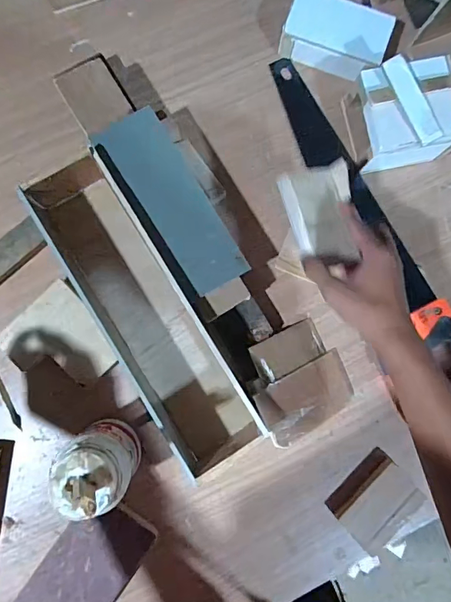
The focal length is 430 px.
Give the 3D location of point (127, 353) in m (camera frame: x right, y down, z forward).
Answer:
(-0.121, 0.065, 0.526)

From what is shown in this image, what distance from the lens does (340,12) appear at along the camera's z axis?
0.577 meters

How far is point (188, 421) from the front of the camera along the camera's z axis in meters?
0.521

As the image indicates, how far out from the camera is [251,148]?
1.913 ft

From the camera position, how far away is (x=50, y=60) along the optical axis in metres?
0.580

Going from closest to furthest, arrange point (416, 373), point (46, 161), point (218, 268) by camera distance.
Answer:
1. point (416, 373)
2. point (218, 268)
3. point (46, 161)

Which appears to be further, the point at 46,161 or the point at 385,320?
the point at 46,161

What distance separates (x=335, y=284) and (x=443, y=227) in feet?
0.885

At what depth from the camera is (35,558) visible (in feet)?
1.669

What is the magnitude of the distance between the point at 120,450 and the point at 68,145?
1.336 ft

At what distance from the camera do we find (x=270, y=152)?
581mm

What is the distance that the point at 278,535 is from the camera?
52.9 centimetres

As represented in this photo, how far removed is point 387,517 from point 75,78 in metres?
0.662

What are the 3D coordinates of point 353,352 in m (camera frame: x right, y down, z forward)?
(0.169, 0.068, 0.563)

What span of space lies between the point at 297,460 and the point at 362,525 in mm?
112

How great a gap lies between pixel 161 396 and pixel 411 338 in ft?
0.962

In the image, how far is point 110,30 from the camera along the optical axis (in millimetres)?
595

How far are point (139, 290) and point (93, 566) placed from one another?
33.2 centimetres

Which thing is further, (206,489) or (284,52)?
(284,52)

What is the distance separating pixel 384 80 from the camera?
0.524 m

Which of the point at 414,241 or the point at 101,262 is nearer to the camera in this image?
the point at 101,262

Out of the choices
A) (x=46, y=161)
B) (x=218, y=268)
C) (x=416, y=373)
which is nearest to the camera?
(x=416, y=373)

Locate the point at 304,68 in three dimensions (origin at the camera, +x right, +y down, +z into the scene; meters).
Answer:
(0.110, -0.325, 0.597)
